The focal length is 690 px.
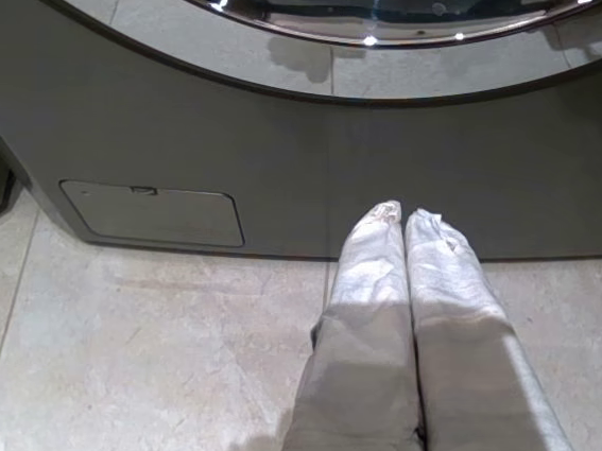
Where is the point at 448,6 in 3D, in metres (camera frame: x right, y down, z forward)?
(0.090, -0.132, 0.439)

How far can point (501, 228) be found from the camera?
690 mm

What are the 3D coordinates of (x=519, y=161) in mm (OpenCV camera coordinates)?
(180, -52, 582)

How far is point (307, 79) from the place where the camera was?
1.598ft

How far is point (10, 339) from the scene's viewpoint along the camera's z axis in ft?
2.502

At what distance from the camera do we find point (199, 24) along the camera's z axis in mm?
447

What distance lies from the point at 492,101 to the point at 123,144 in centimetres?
29.5

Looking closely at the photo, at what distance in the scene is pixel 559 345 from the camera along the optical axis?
731 millimetres

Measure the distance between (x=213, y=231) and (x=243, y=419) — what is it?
192mm

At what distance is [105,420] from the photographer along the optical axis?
71.9 cm

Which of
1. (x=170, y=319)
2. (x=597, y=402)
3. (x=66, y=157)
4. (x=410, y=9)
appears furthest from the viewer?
(x=170, y=319)

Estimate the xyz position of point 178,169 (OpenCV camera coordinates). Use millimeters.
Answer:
(-104, -48, 624)

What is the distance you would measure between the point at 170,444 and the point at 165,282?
17.6cm

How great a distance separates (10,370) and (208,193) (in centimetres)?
29.8

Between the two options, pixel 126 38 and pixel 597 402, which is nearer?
pixel 126 38

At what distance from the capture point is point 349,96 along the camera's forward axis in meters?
0.503

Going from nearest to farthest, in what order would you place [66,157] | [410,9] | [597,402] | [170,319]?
1. [410,9]
2. [66,157]
3. [597,402]
4. [170,319]

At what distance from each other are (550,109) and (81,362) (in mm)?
523

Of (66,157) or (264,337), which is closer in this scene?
(66,157)

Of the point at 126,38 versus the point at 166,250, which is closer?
the point at 126,38

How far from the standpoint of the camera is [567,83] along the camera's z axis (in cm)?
48.4

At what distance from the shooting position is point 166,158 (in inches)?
23.91
